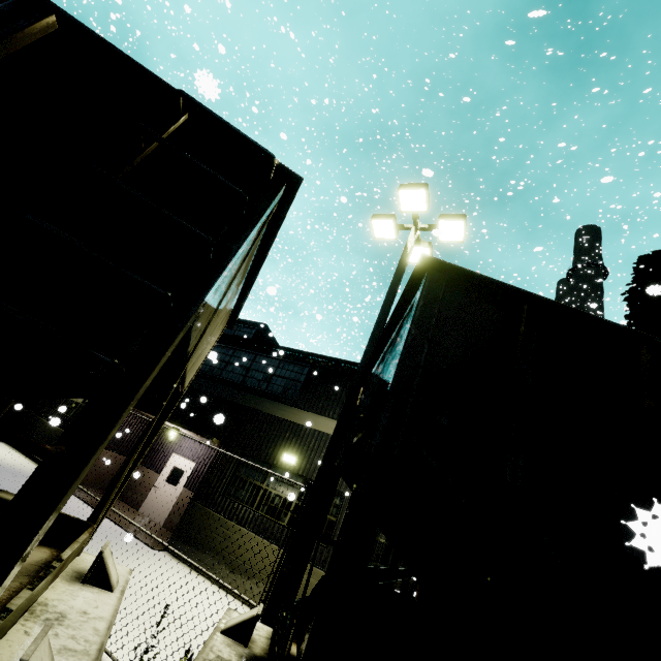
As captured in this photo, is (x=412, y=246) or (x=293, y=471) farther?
(x=293, y=471)

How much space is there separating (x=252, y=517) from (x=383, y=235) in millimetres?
9361

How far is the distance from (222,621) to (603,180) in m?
8.24

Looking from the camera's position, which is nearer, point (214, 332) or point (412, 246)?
point (214, 332)

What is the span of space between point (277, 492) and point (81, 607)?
8767 millimetres

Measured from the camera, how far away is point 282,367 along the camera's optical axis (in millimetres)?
13344

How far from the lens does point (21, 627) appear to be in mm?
1954

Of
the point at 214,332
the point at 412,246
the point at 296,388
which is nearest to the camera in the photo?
the point at 214,332

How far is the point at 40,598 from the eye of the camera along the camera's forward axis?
230cm

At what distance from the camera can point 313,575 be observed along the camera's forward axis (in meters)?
8.90

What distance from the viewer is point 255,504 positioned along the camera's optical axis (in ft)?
34.6

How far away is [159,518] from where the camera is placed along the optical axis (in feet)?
43.3

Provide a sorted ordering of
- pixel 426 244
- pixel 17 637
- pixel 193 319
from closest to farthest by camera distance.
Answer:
pixel 193 319 → pixel 17 637 → pixel 426 244

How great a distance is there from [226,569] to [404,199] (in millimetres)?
11333

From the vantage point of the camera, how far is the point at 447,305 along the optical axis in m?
2.15

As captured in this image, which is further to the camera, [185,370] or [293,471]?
[293,471]

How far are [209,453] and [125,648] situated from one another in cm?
931

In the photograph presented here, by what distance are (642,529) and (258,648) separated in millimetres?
3499

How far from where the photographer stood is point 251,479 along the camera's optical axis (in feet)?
36.3

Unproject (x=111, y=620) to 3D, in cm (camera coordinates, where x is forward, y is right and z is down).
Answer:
(242, -160, 212)

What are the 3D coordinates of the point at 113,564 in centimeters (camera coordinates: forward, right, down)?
(299, -197, 212)

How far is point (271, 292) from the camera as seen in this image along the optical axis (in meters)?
3.42

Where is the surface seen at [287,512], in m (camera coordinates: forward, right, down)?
(10.13, -1.31, 5.59)
